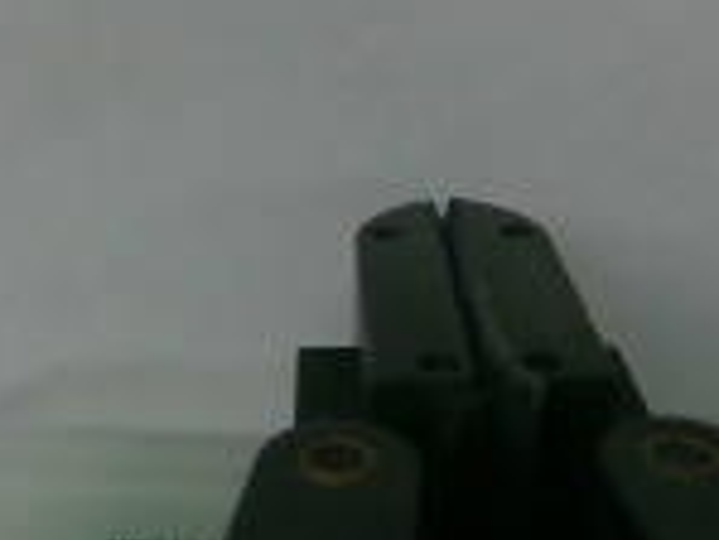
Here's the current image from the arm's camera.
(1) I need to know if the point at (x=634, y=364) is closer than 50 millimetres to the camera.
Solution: nope
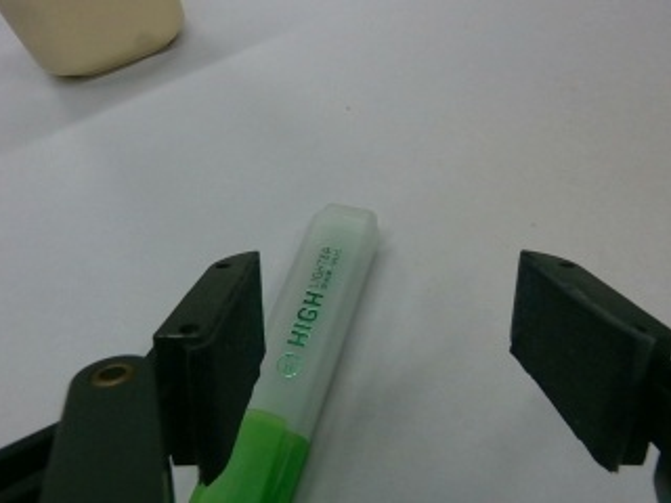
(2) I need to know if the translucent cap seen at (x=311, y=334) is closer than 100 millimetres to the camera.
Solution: nope
